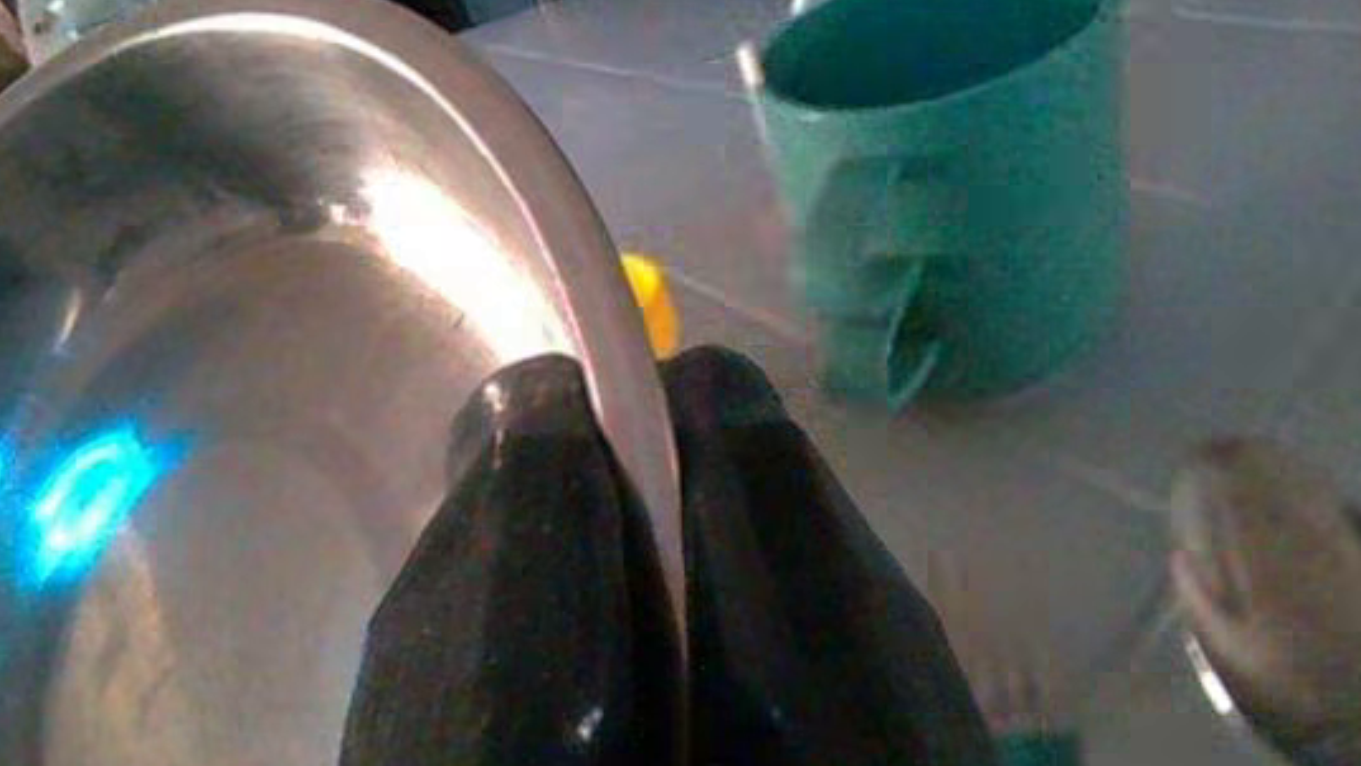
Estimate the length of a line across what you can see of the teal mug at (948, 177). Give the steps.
Actual size ≈ 7.6 cm
Endpoints: (778, 201), (1127, 154)
Size in the image = √((1127 − 778)² + (201 − 154)²) = 352 px
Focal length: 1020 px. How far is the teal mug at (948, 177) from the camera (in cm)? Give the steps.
Depth = focal length × actual size ÷ size in the image = 1020 × 7.6 ÷ 352 = 22.0 cm
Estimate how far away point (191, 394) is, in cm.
16.1
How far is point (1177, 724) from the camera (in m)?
0.18
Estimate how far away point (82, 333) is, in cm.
16.8
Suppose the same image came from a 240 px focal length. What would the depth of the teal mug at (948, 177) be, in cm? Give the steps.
Depth = focal length × actual size ÷ size in the image = 240 × 7.6 ÷ 352 = 5.2 cm
